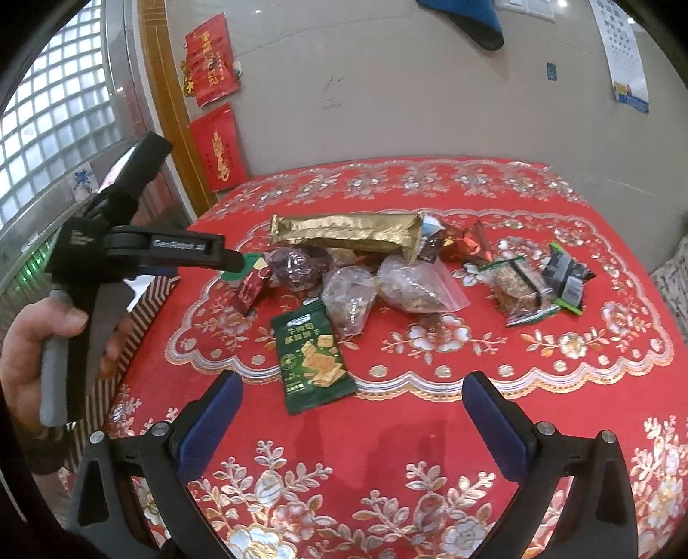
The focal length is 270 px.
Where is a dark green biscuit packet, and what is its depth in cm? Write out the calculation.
Pixel: (311, 357)
Edge pixels: (279, 366), (336, 344)
Span in the image = √((336 − 279)² + (366 − 344)²) = 61 px
Physical span ≈ 4.8 cm
Depth = focal length × physical span ÷ span in the image = 270 × 4.8 ÷ 61 = 21.2 cm
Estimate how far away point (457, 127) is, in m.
0.50
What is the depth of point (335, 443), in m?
0.15
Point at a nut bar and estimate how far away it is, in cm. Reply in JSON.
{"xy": [517, 283], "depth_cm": 19.6}
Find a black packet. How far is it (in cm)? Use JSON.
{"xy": [566, 275], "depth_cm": 18.6}
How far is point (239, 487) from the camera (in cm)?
13.4
